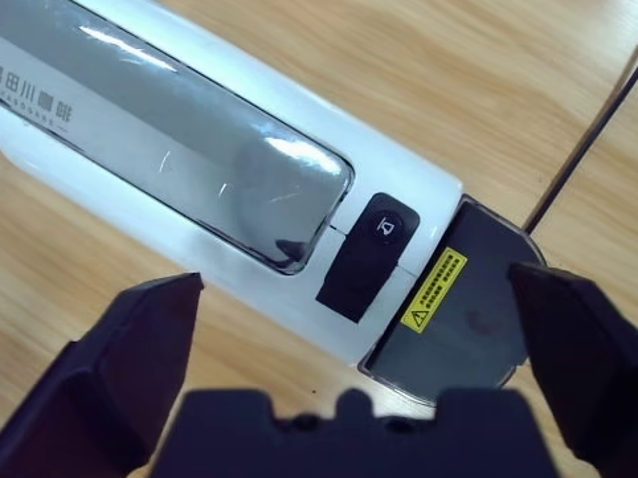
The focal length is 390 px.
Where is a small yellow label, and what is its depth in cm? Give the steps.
Location: (445, 270)
Opposite edges: (409, 328), (457, 253)
Apparent span = √((457 − 409)² + (328 − 253)²) = 89 px
Physical span ≈ 4.5 cm
Depth = focal length × physical span ÷ apparent span = 390 × 4.5 ÷ 89 = 19.7 cm
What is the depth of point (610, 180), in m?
0.35
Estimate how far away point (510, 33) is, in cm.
35.0
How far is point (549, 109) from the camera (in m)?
0.35
